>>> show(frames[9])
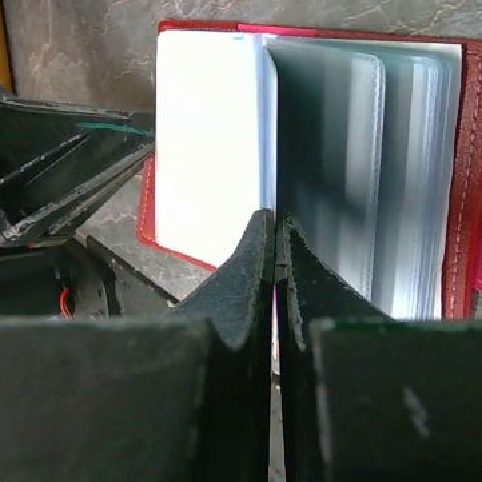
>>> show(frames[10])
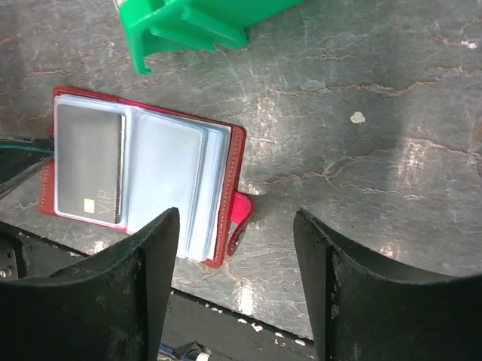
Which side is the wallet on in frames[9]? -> right
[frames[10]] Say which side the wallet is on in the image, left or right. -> left
